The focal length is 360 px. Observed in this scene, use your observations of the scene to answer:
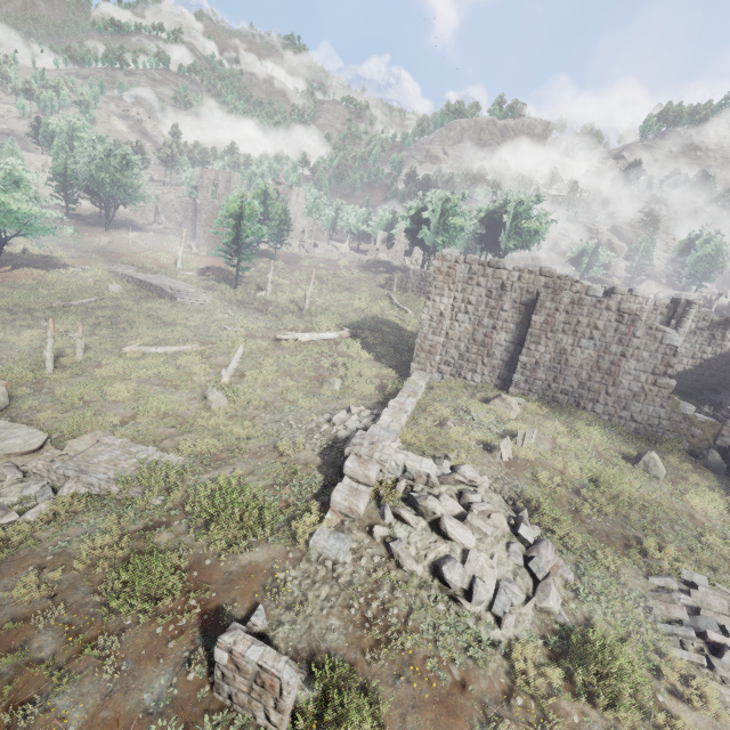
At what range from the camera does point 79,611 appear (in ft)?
21.4

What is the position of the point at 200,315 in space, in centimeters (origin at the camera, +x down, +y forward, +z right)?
(-379, 2791, -1260)

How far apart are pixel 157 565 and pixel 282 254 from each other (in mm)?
54326

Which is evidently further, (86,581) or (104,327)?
(104,327)

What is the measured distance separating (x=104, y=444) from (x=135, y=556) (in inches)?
214

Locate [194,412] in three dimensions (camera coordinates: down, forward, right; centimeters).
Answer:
(187, 1445, -675)

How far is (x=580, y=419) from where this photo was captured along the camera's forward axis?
16656mm

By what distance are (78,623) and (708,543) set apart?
53.5 feet

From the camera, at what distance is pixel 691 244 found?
66.9 m

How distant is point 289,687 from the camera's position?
5215 mm

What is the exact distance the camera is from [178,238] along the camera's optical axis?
60.2 m

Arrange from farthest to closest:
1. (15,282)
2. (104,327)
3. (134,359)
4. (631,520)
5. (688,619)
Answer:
(15,282)
(104,327)
(134,359)
(631,520)
(688,619)

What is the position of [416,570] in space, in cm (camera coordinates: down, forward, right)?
(450, 798, 113)

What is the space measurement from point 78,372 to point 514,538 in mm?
18632

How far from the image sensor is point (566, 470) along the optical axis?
12.7 m

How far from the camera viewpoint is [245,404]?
15.3m

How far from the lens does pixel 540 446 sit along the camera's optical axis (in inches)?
533

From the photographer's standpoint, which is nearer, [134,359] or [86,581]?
[86,581]

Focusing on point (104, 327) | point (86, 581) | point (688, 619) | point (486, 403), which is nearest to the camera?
point (86, 581)

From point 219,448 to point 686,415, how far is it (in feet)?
64.4

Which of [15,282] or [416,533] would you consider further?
[15,282]

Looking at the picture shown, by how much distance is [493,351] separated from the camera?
1825 centimetres

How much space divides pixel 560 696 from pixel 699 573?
6.42 meters
